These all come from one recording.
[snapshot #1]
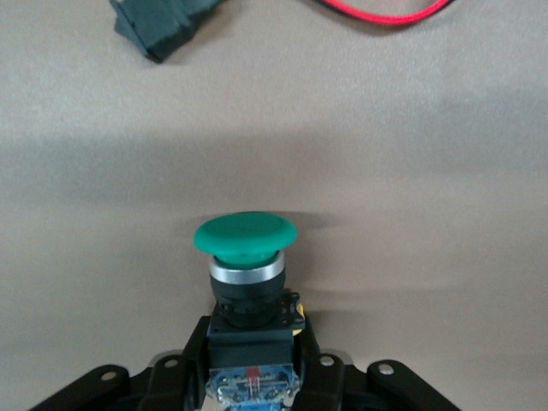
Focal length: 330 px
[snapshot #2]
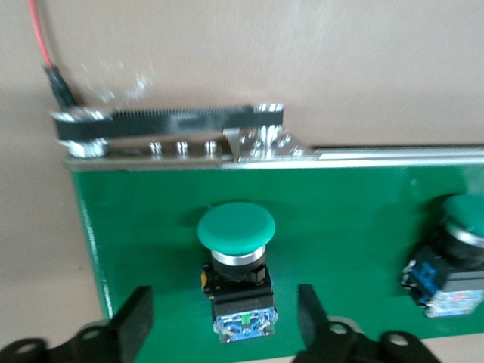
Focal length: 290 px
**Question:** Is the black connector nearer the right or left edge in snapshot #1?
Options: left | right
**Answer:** left

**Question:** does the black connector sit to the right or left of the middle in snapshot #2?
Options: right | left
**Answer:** left

